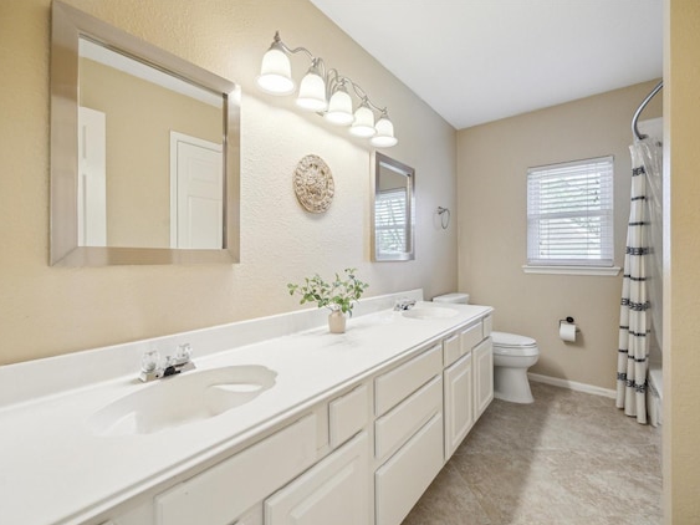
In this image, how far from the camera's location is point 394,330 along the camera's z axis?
1650mm

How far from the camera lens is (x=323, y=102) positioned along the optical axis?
1.53 metres

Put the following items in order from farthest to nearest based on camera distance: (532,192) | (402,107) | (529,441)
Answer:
(532,192), (402,107), (529,441)

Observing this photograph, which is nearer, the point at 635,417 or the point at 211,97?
the point at 211,97

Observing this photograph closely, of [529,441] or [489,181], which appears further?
[489,181]

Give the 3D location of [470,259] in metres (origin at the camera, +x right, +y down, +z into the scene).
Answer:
(1.23, -0.03, 3.45)

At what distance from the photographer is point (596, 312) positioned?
286 cm

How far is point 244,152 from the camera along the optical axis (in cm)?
137

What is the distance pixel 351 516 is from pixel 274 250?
1035 mm

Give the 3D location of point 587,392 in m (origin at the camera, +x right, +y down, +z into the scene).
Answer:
(1.99, 1.10, 2.88)

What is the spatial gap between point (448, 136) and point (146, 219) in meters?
3.02

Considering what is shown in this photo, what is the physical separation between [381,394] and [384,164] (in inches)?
63.3

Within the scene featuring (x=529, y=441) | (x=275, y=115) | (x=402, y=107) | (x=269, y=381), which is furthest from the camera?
(x=402, y=107)

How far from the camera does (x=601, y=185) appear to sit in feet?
9.38

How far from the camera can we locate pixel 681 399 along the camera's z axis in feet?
3.61

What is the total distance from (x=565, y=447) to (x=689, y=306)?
55.3 inches

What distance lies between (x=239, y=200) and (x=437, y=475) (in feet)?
5.58

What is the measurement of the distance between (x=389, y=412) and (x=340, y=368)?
0.32 m

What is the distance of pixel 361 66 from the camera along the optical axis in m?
2.10

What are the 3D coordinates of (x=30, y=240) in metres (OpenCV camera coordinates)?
(-0.85, -0.06, 0.82)

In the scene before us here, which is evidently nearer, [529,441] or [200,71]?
[200,71]

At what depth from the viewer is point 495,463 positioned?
188 cm

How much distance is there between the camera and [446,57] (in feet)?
7.46
